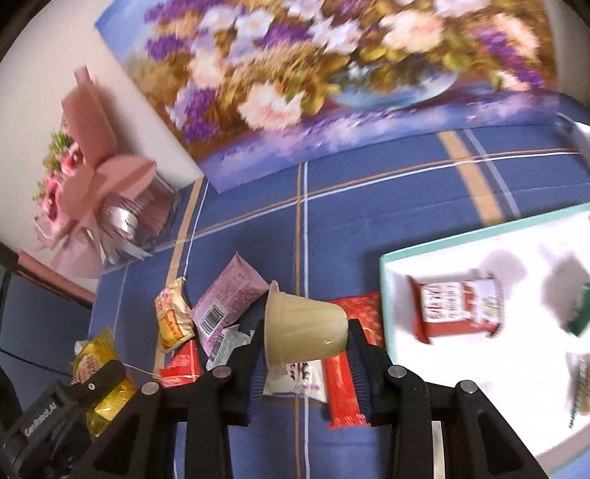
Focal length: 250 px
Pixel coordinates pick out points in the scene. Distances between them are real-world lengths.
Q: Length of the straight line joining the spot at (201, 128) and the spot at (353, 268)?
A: 11 inches
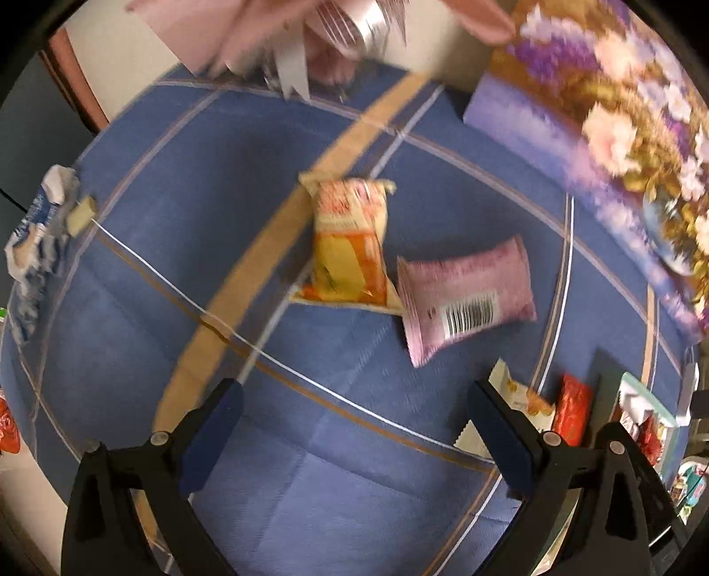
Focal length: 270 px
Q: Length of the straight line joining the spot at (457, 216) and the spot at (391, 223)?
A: 2 inches
